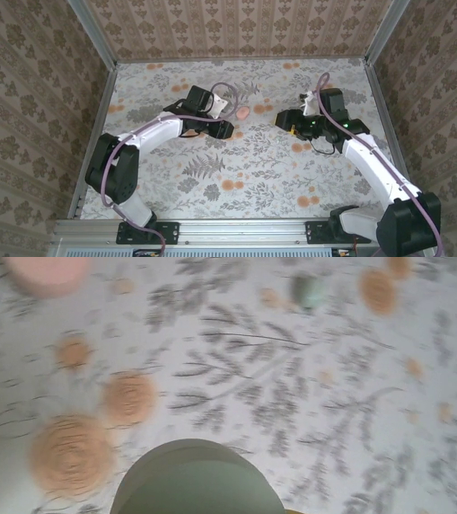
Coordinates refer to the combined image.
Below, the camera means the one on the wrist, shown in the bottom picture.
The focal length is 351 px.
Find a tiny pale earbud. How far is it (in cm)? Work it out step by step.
Position in the image: (307, 291)
Opposite edges: (308, 275), (308, 312)
Size in pixels = 312 - 275 = 37 px
Real size: about 2.5 cm
Depth = focal length * real size / size in pixels = 351 * 2.5 / 37 = 23.7 cm
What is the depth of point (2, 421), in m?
0.167
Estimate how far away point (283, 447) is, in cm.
22.3
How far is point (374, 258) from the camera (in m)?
0.280
